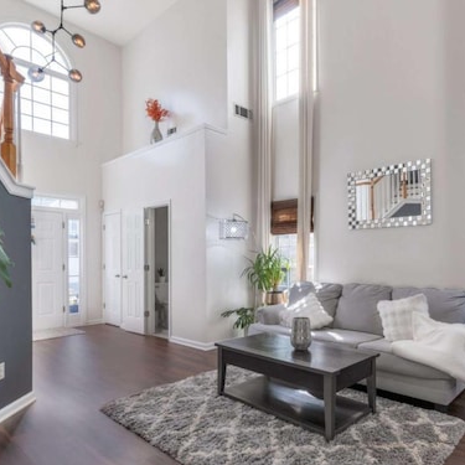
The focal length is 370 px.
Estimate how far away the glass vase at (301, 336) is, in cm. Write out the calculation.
Edges: (301, 316), (301, 351)
Physical size: about 27.9 cm
Size in the image = 351 - 316 = 35 px
Depth = focal length * physical size / size in the image = 370 * 27.9 / 35 = 294.9 cm
